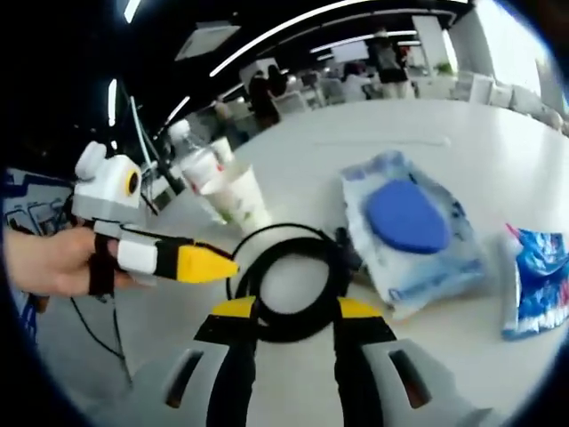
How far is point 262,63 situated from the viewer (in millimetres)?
3275

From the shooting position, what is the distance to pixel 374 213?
0.178 metres

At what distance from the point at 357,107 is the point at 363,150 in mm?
515

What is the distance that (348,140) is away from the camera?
1.288 feet

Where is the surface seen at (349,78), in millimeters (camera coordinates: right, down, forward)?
(819, -2023, 2104)

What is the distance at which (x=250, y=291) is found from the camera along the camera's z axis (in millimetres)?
168

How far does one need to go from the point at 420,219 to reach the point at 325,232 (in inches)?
4.01

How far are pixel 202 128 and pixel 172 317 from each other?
15.681 feet

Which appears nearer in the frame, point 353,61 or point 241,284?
point 241,284

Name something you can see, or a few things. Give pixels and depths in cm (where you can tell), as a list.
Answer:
- thin dark cord (118, 337)
- cable (289, 331)
- table (498, 151)
- cup (240, 200): 20.5 cm

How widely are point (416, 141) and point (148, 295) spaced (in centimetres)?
55.9

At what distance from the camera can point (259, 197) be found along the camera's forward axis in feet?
0.745

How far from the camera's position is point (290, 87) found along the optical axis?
2568mm

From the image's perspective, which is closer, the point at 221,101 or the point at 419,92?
the point at 419,92

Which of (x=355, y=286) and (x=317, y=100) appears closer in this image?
(x=355, y=286)

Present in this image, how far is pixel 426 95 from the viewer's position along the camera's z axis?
1774mm

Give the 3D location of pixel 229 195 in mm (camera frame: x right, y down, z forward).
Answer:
(-69, -24, 196)

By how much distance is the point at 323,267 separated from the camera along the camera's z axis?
169mm
